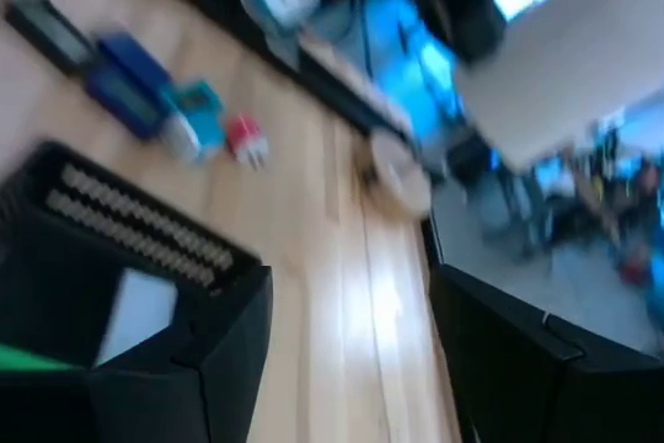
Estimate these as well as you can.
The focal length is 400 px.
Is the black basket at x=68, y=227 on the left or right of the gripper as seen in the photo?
Relative to the gripper, the black basket is on the left.

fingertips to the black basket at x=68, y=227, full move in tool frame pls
In the end effector's own frame, reaching the black basket at x=68, y=227 takes a move of 6.9 inches to the left, 1.5 inches down and 5.6 inches forward.

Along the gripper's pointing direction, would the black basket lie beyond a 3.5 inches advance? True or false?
True

